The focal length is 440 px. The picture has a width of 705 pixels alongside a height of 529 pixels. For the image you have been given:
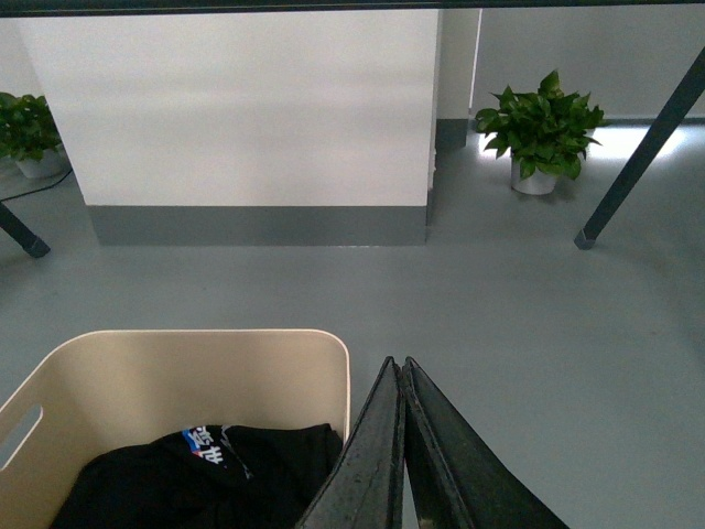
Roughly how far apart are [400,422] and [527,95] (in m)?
1.554

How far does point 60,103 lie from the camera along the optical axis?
989mm

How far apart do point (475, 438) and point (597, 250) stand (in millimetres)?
1254

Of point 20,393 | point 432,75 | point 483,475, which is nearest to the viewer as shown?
point 483,475

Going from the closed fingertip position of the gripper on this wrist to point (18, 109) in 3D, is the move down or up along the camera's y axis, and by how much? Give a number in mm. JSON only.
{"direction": "up", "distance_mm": 580}

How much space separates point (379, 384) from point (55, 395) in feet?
1.850

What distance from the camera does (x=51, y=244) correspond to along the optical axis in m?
1.209

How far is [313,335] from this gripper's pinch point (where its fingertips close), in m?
0.446

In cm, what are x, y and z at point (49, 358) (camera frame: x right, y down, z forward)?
(-35.0, 10.2, 50.0)

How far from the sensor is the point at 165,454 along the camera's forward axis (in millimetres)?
572

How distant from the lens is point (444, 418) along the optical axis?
0.077 metres

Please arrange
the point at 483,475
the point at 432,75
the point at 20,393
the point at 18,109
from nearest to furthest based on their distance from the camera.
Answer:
1. the point at 483,475
2. the point at 20,393
3. the point at 432,75
4. the point at 18,109

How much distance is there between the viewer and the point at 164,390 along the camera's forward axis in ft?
1.924

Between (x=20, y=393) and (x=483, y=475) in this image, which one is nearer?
(x=483, y=475)

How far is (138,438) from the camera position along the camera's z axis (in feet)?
1.977

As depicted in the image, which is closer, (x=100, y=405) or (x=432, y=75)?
(x=100, y=405)

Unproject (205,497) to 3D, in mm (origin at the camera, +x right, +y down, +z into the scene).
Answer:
(-181, 280, 535)

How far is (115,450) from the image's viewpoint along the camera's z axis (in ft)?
1.911

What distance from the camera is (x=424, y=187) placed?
3.595 ft

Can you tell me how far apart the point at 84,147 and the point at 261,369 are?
32.76 inches

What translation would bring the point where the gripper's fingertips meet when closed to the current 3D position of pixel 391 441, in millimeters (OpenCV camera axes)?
(-2, 6, -29)

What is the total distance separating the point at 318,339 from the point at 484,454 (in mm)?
480

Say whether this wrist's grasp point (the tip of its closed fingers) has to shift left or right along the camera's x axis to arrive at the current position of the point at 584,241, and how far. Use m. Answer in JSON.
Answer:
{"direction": "right", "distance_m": 0.602}

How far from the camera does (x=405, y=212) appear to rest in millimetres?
1134

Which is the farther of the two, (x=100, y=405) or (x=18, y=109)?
(x=18, y=109)

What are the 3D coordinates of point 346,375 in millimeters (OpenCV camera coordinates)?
(-7, 119, 498)

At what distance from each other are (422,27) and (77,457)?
94.0cm
